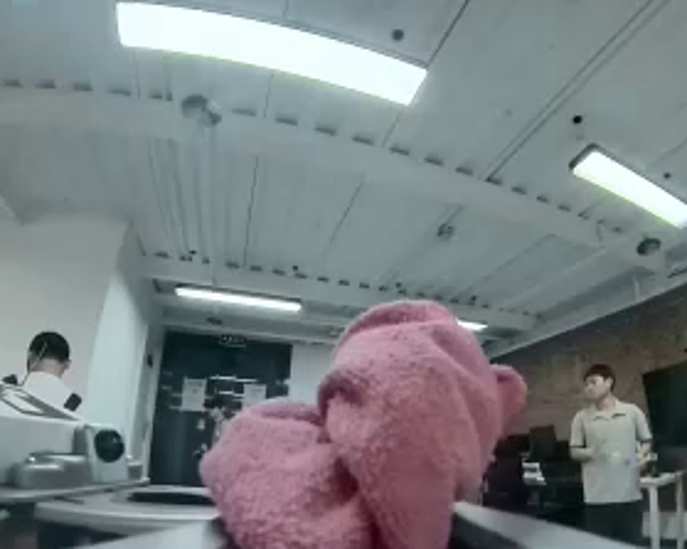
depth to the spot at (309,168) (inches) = 103.3
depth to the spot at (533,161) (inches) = 92.1
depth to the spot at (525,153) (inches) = 89.8
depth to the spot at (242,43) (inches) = 53.0
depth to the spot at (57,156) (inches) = 95.9
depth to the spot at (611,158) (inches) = 67.4
